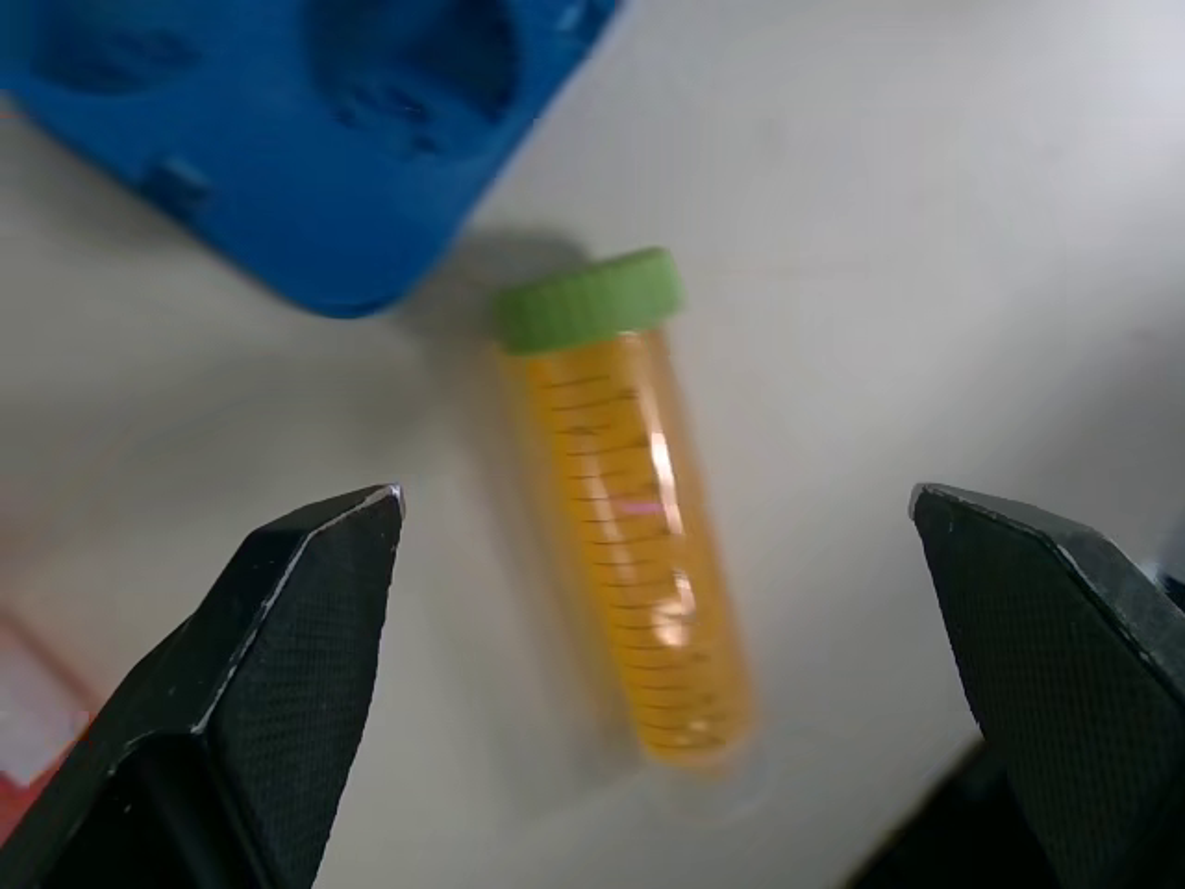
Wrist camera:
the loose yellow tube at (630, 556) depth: 14.9 centimetres
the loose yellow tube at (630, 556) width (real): 3.3 centimetres
